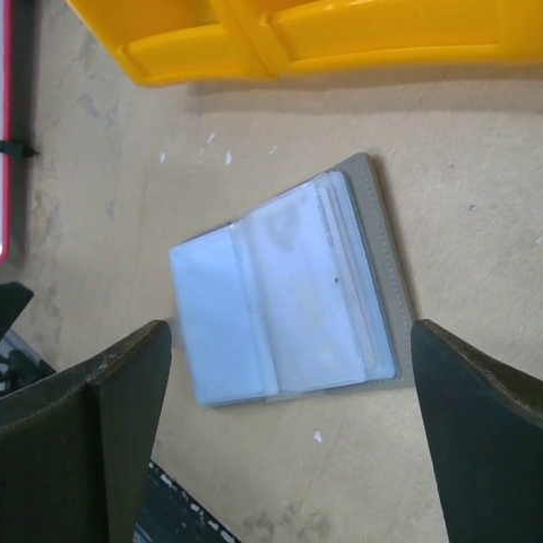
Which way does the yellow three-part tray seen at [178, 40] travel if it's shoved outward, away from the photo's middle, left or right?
left
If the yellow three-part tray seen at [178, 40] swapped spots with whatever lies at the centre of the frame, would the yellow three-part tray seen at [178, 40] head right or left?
right
